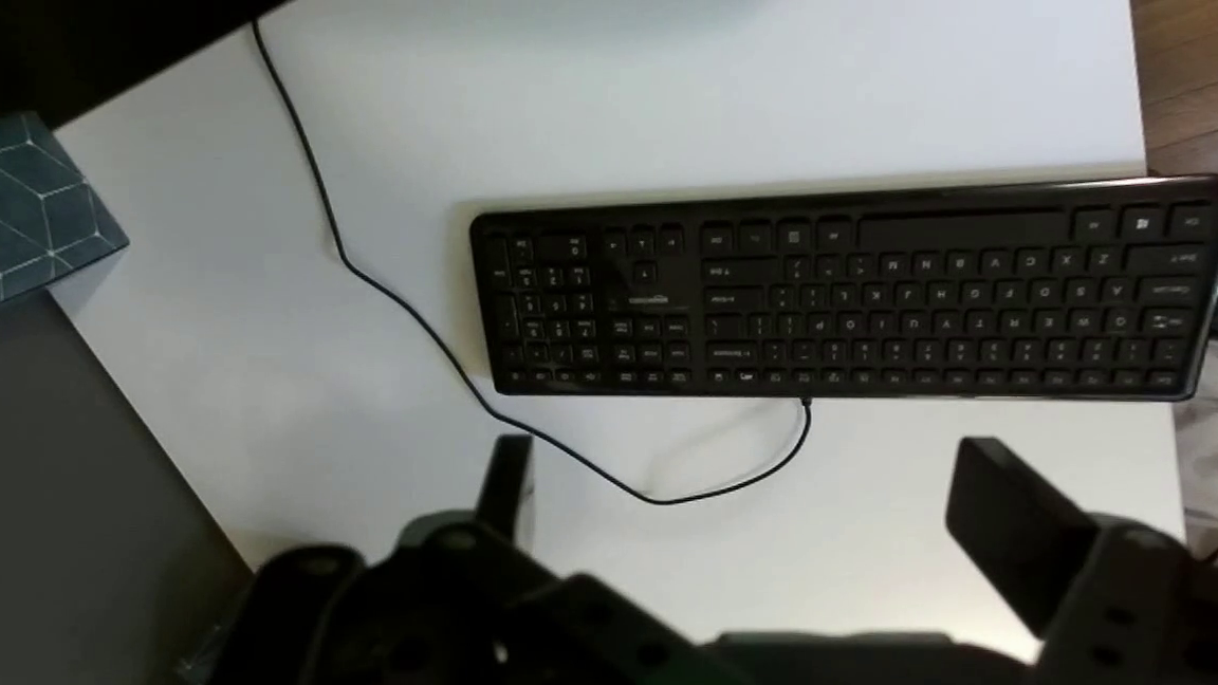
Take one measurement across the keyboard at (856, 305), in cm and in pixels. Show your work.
Physical span ~ 13.2 cm
Edge pixels: (852, 193), (860, 395)
Span in pixels = sqrt((860 - 852)**2 + (395 - 193)**2) = 202 px
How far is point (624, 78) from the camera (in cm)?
47.2
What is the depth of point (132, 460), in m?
0.705
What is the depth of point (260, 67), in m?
0.523
